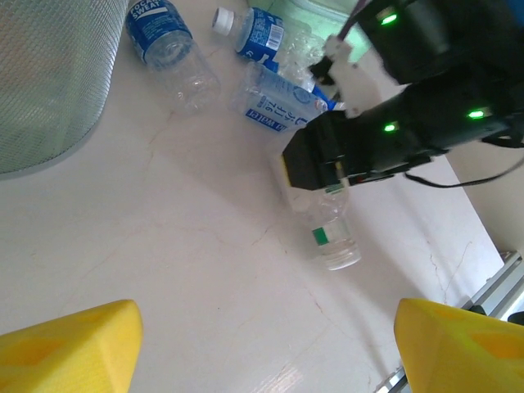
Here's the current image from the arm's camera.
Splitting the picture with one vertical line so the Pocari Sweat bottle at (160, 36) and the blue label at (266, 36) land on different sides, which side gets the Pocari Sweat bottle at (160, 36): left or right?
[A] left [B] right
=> [A]
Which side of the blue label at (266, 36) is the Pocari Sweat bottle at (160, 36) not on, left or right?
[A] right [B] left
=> [A]
